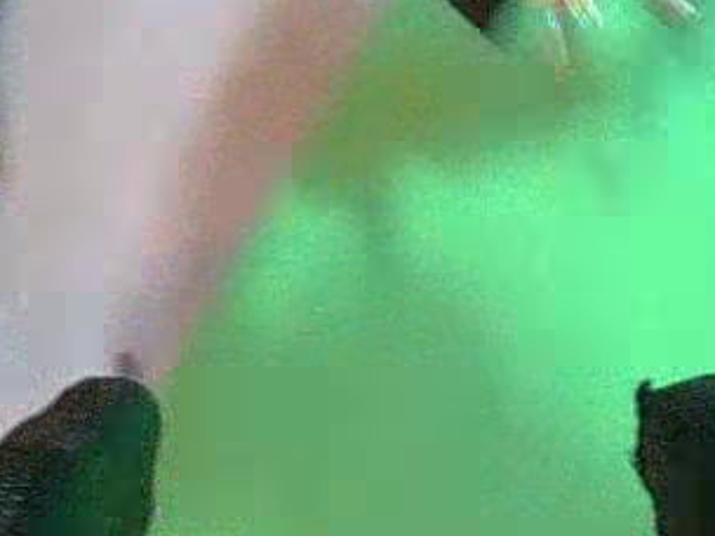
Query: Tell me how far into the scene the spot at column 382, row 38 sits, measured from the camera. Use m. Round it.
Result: roughly 0.27 m
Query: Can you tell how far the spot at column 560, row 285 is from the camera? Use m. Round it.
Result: roughly 0.20 m
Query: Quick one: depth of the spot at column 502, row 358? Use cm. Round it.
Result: roughly 21 cm
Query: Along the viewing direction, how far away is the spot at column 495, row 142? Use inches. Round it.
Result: roughly 9 in
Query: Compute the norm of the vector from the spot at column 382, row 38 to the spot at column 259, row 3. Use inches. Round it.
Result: roughly 3 in
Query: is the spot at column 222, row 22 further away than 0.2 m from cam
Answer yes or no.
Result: yes
